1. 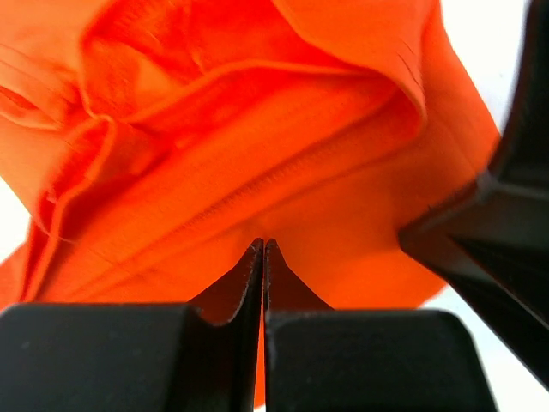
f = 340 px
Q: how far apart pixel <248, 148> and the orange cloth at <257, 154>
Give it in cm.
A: 0.4 centimeters
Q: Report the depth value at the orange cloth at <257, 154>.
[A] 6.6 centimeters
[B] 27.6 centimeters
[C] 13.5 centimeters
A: [C] 13.5 centimeters
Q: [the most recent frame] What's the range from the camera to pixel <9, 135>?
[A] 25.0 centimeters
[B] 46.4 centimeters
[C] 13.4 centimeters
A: [C] 13.4 centimeters
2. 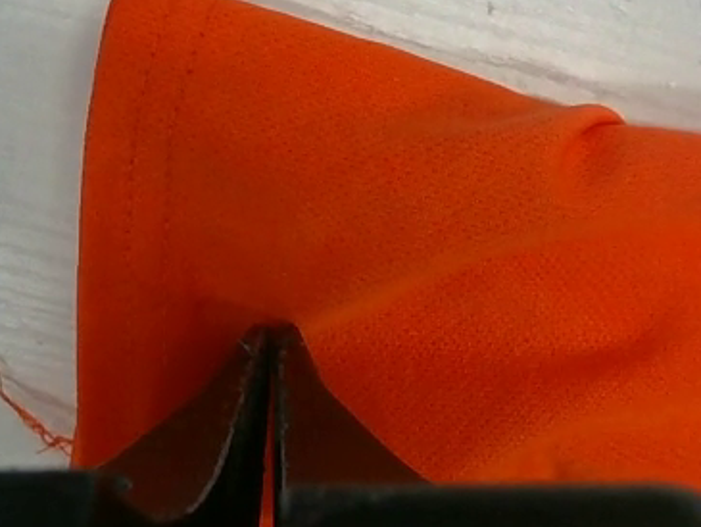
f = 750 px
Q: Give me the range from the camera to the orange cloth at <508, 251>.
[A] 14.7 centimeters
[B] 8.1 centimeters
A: [A] 14.7 centimeters
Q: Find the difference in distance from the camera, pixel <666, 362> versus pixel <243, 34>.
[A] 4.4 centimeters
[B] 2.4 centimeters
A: [B] 2.4 centimeters
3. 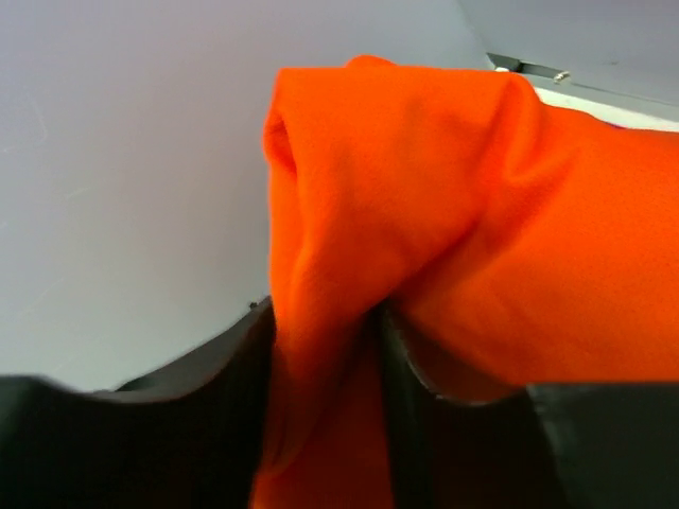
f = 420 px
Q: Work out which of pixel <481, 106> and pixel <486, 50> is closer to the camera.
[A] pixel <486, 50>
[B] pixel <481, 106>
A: [B] pixel <481, 106>
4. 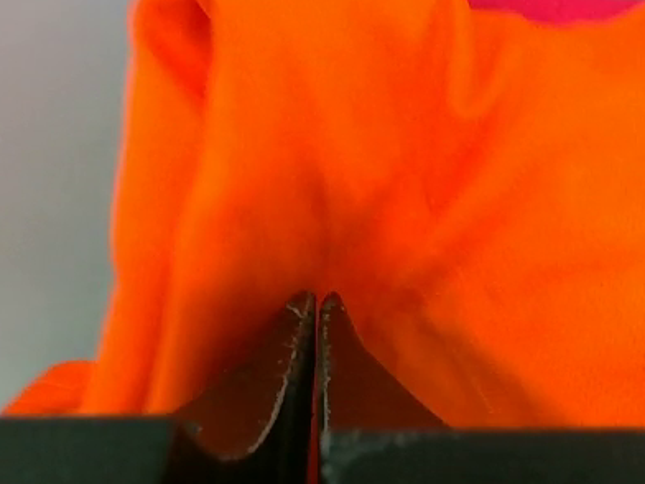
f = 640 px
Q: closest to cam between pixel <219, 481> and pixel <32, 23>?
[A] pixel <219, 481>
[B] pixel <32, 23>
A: [A] pixel <219, 481>
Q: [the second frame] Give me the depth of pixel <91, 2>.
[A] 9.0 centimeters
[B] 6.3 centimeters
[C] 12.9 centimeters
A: [C] 12.9 centimeters
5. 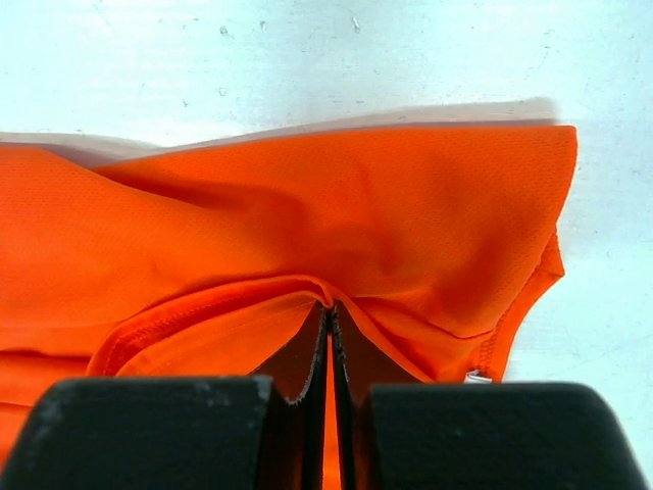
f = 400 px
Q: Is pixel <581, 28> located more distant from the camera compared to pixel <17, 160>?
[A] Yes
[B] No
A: [B] No
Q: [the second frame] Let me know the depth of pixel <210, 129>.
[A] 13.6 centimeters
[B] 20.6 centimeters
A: [A] 13.6 centimeters
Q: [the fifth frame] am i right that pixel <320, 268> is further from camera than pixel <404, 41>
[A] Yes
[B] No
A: [A] Yes
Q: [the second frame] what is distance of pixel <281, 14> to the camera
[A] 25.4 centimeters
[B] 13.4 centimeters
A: [B] 13.4 centimeters
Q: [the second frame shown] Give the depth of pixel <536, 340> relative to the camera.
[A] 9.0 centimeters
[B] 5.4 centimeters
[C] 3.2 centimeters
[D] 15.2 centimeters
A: [D] 15.2 centimeters
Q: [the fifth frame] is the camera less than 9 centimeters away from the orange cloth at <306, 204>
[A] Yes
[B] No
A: [B] No
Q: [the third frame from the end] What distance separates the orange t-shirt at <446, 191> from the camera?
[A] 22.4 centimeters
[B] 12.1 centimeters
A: [B] 12.1 centimeters
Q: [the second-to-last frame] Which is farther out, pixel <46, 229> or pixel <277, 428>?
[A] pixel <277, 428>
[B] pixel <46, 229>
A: [B] pixel <46, 229>
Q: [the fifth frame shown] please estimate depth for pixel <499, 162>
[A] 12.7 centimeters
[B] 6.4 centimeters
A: [A] 12.7 centimeters
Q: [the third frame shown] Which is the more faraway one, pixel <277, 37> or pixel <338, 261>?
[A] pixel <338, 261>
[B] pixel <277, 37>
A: [B] pixel <277, 37>
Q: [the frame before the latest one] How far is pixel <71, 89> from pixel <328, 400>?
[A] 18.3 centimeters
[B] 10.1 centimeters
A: [A] 18.3 centimeters
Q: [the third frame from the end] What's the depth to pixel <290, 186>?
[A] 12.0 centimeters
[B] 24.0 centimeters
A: [A] 12.0 centimeters
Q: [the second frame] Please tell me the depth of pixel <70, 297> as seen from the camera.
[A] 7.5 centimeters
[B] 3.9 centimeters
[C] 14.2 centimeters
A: [C] 14.2 centimeters
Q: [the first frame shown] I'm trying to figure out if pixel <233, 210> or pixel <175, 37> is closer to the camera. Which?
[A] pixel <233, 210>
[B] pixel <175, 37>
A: [B] pixel <175, 37>
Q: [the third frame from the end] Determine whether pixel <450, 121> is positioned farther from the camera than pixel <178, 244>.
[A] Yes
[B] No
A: [B] No
